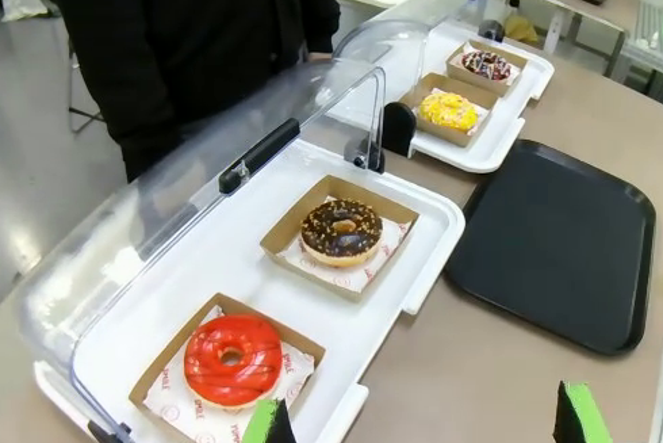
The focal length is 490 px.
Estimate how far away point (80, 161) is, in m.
1.629
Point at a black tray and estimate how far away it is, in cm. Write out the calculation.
Pixel: (555, 244)
Opposite edges: (466, 202), (649, 285)
Apparent size = sqrt((649 - 466)**2 + (285 - 202)**2) = 201 px
Real size ~ 26.7 cm
Distance = focal length * real size / apparent size = 490 * 26.7 / 201 = 65.1 cm
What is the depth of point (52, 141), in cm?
169.0
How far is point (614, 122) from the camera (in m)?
0.857
